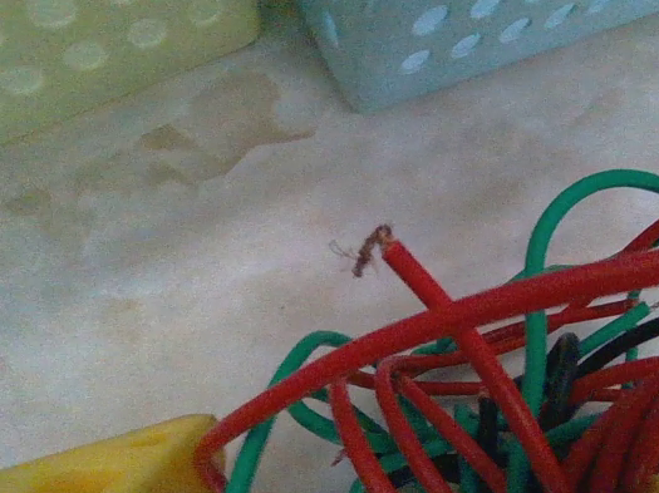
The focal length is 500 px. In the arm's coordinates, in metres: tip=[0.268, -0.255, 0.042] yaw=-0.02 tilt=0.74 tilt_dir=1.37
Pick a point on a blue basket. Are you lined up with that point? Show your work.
Blue basket: at (406, 26)
Spot straight below the gripper: (397, 442)
Gap right in the image ≈ 0.000 m
Gap up in the image ≈ 0.085 m
Image right, in the arm's axes = (cos(yaw), sin(yaw)) = (cos(-0.02), sin(-0.02)) = (1.000, -0.020)
Image up, in the arm's axes = (-sin(yaw), cos(yaw)) = (0.020, 1.000)
Move = gap right · image right + gap up · image up = 0.000 · (1.000, -0.020) + 0.085 · (0.020, 1.000) = (0.002, 0.085) m
Target = tip + move = (0.268, -0.255) + (0.002, 0.085) = (0.270, -0.170) m
Length of the move = √(0.002² + 0.085²) = 0.085 m
Lined up (within 0.02 m)? 0.085 ≥ 0.02, so no
